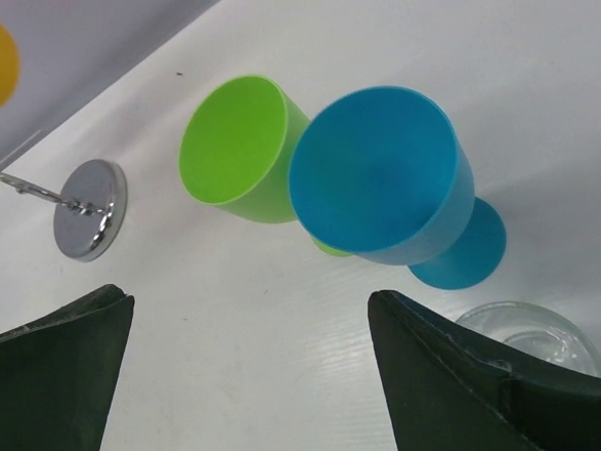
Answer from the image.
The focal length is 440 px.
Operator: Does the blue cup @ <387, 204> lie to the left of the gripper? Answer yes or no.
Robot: no
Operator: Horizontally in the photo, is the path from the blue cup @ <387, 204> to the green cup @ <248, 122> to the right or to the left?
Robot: left
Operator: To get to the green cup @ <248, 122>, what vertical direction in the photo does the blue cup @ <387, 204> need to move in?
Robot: up
